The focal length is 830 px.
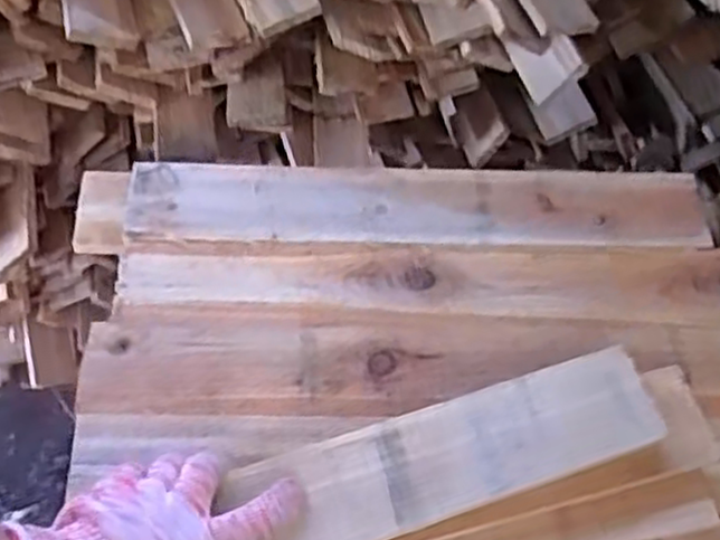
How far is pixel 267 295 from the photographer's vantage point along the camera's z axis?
645 millimetres

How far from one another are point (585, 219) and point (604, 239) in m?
0.023

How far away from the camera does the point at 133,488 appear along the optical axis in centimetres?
51.7

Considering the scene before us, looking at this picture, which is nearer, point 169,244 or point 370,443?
point 370,443

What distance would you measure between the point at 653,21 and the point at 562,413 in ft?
2.082

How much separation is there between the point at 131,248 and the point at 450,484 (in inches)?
12.28

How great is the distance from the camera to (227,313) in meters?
0.641

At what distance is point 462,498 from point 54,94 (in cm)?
70.8

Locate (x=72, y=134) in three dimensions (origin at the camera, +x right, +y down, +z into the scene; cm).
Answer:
(-38.0, -17.9, 109.7)

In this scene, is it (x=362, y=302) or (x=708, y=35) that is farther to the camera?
(x=708, y=35)

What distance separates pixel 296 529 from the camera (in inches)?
20.47

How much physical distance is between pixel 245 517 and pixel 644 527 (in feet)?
0.896

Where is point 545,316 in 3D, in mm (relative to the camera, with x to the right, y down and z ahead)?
(143, 36, 641)

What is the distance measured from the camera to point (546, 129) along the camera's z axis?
1096 mm

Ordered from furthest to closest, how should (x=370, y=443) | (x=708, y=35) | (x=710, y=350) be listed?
(x=708, y=35), (x=710, y=350), (x=370, y=443)

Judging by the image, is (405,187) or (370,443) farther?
(405,187)

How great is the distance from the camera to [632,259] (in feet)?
2.184

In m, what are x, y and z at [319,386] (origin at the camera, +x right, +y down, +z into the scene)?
(-0.030, 0.086, 0.613)

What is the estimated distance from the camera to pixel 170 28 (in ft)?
3.007

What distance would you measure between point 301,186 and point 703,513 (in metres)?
0.389

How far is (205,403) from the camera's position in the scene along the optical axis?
0.607 metres

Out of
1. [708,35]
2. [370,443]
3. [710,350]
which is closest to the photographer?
[370,443]

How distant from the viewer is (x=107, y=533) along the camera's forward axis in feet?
1.553
